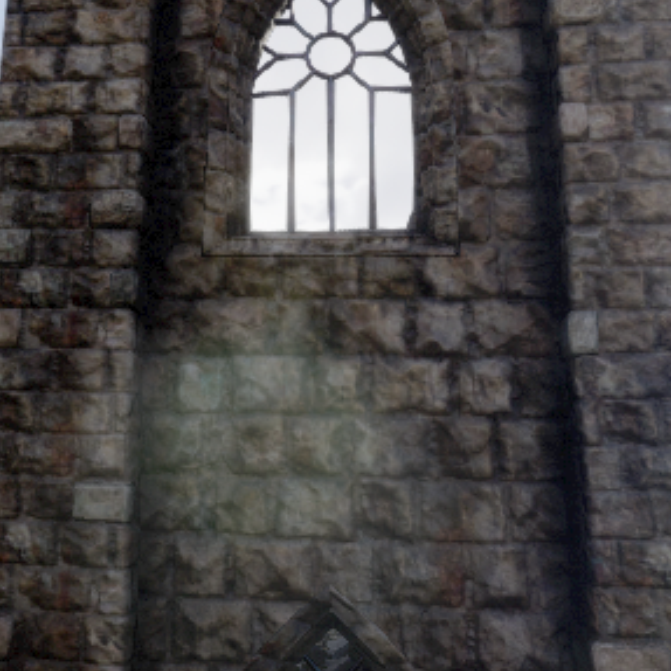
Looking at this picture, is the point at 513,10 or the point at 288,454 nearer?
the point at 288,454

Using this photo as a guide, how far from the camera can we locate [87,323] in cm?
581

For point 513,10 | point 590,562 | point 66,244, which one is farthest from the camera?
point 513,10

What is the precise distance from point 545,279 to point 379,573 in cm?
266

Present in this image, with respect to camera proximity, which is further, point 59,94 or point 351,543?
point 59,94

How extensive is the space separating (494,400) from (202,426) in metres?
2.33

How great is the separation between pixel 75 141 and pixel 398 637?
186 inches

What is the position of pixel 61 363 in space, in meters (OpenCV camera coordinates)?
(-2.17, 0.22, 5.75)

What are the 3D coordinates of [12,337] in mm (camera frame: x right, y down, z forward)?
(-2582, 20, 5777)

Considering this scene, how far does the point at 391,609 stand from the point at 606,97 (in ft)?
14.1

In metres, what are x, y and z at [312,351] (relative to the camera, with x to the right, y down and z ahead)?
(-0.21, 0.13, 6.08)

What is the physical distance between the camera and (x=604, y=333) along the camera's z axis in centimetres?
574

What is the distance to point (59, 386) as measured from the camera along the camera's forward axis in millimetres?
5727

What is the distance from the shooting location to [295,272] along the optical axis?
244 inches

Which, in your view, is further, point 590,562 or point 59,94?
point 59,94

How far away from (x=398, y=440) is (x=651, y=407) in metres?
1.84

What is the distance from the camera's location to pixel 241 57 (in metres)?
6.78

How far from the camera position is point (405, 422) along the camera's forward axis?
5.97m

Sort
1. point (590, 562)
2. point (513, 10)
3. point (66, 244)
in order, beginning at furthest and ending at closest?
point (513, 10), point (66, 244), point (590, 562)

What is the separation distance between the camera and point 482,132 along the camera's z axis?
637 centimetres

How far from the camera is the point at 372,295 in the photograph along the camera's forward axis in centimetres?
615

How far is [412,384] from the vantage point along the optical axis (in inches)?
237

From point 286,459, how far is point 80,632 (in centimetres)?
200
